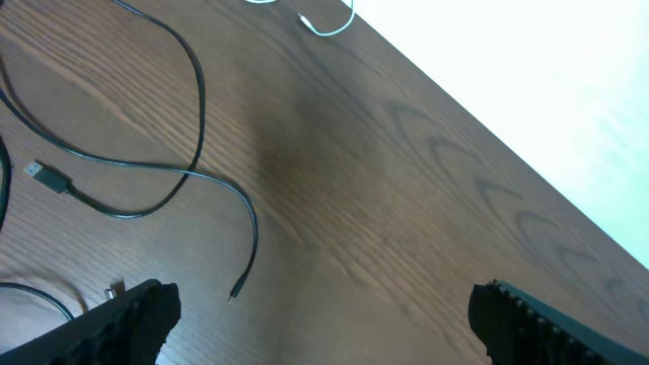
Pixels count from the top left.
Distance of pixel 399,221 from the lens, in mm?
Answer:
473 mm.
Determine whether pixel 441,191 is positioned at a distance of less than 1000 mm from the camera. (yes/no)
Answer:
Yes.
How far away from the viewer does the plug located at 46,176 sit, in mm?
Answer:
332 mm.
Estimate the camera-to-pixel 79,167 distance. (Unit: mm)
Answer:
347 mm.
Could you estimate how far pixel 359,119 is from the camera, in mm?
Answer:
485 mm.
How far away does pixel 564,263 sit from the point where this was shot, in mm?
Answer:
574 mm.
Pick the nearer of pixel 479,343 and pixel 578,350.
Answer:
Pixel 578,350.
